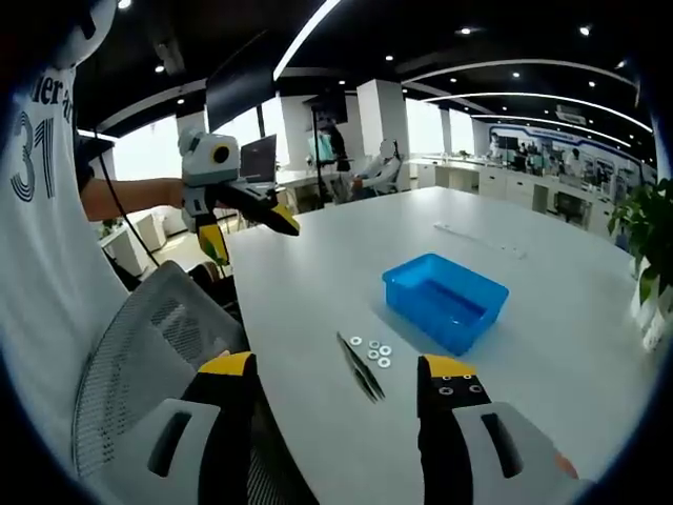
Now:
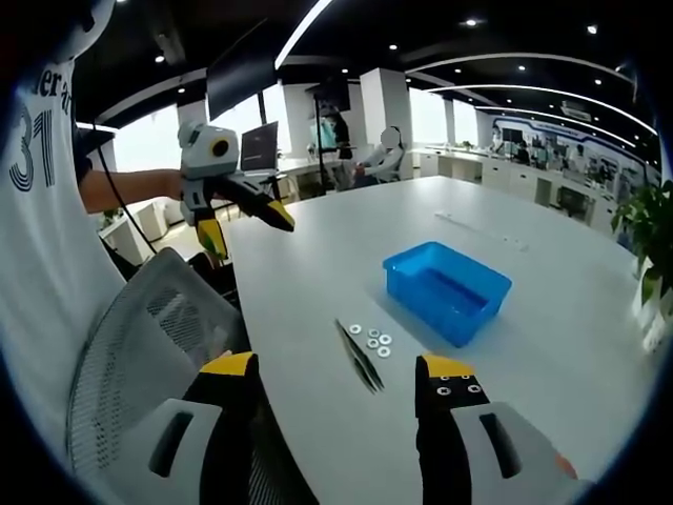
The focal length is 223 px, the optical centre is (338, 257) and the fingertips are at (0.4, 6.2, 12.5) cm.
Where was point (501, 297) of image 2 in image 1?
[498, 305]
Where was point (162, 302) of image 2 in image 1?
[164, 312]
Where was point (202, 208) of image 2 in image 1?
[203, 214]
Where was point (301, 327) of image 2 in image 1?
[302, 339]
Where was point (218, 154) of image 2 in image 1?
[219, 160]
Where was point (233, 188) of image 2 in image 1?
[236, 195]
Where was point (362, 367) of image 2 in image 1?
[363, 377]
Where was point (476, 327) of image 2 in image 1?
[476, 335]
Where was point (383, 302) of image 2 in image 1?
[383, 314]
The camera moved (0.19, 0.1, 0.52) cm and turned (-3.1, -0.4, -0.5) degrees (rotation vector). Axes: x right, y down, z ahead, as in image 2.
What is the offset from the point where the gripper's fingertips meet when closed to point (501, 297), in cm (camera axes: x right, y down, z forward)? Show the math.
Same point in image 1: (498, 305)
Lens distortion: too large to triangulate
Estimated depth ≈ 22.5 cm
Right of the camera ≈ 20.8 cm
Down from the camera ≈ 5.1 cm
Offset = (right, down, depth) - fingertips = (20.8, 5.1, 22.5) - (0.4, 6.2, 12.5) = (20.4, -1.1, 10.0) cm
Between the fingers? no
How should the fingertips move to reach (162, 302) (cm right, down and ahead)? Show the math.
Same point in image 1: (164, 312)
Lens distortion: too large to triangulate
Estimated depth ≈ 20.0 cm
Right of the camera ≈ -20.9 cm
Down from the camera ≈ 5.4 cm
Offset = (right, down, depth) - fingertips = (-20.9, 5.4, 20.0) - (0.4, 6.2, 12.5) = (-21.3, -0.8, 7.5) cm
Between the fingers? no
